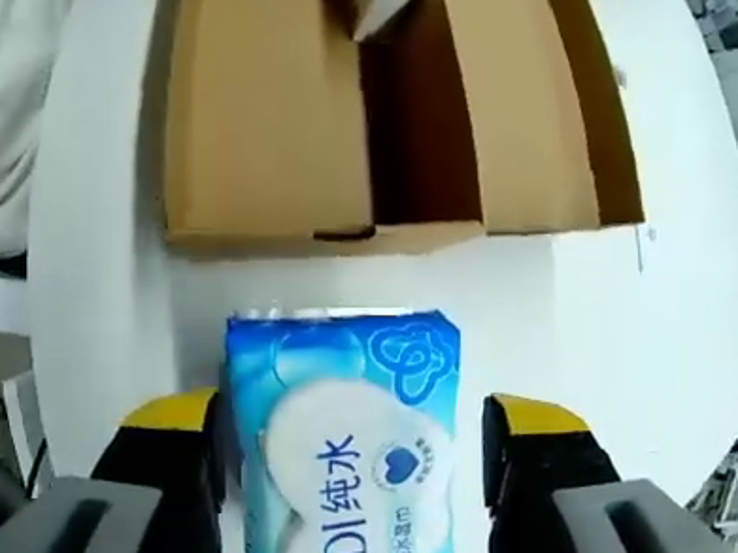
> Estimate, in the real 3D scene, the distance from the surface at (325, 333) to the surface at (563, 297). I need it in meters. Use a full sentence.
The estimated distance from the surface at (563, 297) to the surface at (325, 333) is 0.269m.
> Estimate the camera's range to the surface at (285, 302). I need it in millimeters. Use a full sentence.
The surface at (285, 302) sits 256mm from the camera.
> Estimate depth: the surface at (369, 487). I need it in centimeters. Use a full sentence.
Measured from the camera, the surface at (369, 487) is 14.2cm away.
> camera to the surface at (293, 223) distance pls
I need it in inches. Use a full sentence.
From where the picture was taken, the surface at (293, 223) is about 10.0in away.
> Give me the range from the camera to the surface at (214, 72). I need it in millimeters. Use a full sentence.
In this image, the depth of the surface at (214, 72) is roughly 237mm.
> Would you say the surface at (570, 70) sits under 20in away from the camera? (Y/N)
Y
